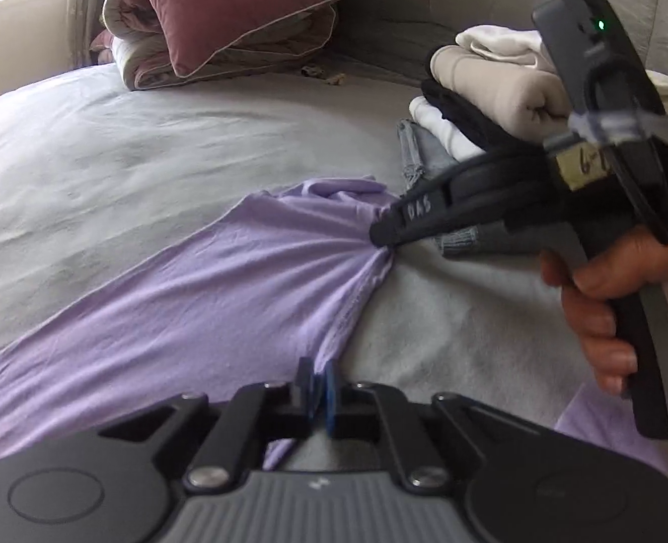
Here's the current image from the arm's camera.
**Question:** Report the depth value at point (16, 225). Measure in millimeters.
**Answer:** 222

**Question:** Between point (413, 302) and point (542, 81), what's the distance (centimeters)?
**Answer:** 17.1

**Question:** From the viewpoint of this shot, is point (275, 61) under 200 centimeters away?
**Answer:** yes

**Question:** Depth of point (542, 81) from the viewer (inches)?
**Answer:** 7.7

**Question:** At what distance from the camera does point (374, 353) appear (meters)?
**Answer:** 0.178

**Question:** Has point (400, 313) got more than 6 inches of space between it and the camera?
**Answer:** yes

